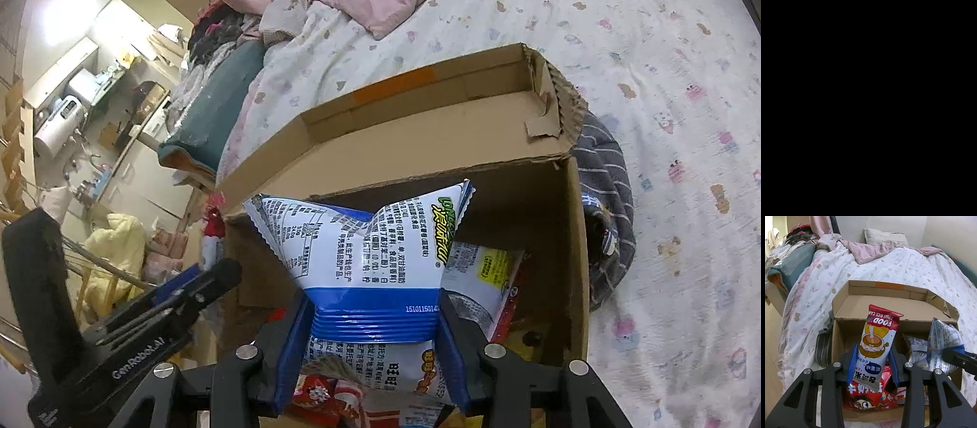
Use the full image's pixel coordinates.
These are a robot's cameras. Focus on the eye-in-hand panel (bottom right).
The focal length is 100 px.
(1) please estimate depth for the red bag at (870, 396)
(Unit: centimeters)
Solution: approximately 13.8 cm
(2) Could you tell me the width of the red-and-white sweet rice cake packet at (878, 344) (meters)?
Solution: approximately 0.033 m
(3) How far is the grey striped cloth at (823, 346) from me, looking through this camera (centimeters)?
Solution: approximately 22.2 cm
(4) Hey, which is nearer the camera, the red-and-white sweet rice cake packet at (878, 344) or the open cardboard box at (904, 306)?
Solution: the red-and-white sweet rice cake packet
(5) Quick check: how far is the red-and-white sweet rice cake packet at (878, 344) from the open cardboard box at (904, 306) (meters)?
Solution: approximately 0.169 m
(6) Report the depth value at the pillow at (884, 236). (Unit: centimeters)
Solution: approximately 100.0 cm
